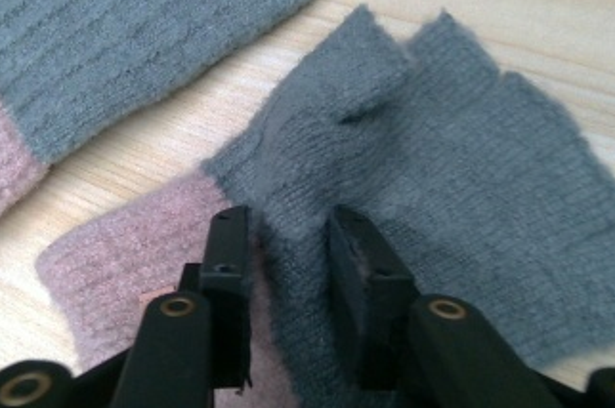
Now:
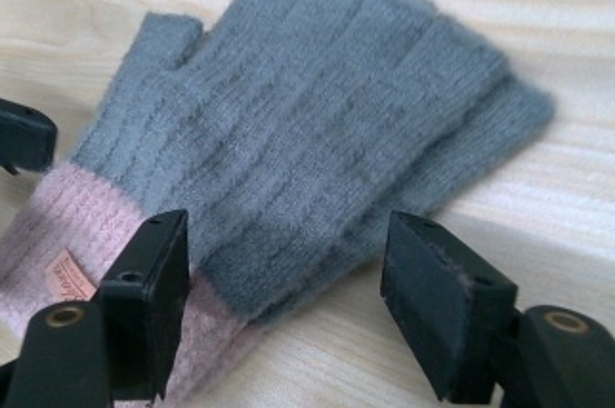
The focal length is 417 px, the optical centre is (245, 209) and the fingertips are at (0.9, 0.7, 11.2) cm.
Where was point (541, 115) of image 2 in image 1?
out of view
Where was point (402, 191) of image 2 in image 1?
[185, 43]
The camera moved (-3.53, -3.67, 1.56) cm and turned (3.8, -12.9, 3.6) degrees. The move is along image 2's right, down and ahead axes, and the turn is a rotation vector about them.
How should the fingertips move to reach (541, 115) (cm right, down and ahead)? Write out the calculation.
In image 1: out of view, so can't triangulate
Depth by eye ≈ 10.8 cm
Right of the camera = (x - centre x) × depth / focal length = (541 - 245) × 10.8 / 417 = 7.7 cm
Down from the camera = (y - centre y) × depth / focal length = (115 - 209) × 10.8 / 417 = -2.4 cm
Offset = (right, down, depth) - fingertips = (7.7, -2.4, 10.8) - (0.9, 0.7, 11.2) = (6.8, -3.1, -0.4) cm
Is that point where the fingertips would close? no
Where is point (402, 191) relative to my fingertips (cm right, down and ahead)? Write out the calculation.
In image 1: (185, 43)
Lens distortion: small
Without the rotation = (185, 43) rotated by (-3.8, 12.9, -3.6) degrees = (271, 77)
Shift in x = 271 - 402 = -131 px
Pixels from centre = 271 - 245 = 26 px
Depth = (focal length × move right - pixels from centre × move ahead) / shift = (417 × (-3.53) - 26 × 1.56) / (-131) = (-1472.01 - 40.56) / (-131) = -1512.57 / (-131) = 11.5 cm
Right of the camera = (x - centre x) × depth / focal length = (402 - 245) × 11.5 / 417 = 4.3 cm
Down from the camera = (y - centre y) × depth / focal length = (191 - 209) × 11.5 / 417 = -0.5 cm
Offset = (right, down, depth) - fingertips = (4.3, -0.5, 11.5) - (0.9, 0.7, 11.2) = (3.4, -1.2, 0.3) cm
Is that point where the fingertips would close? maybe
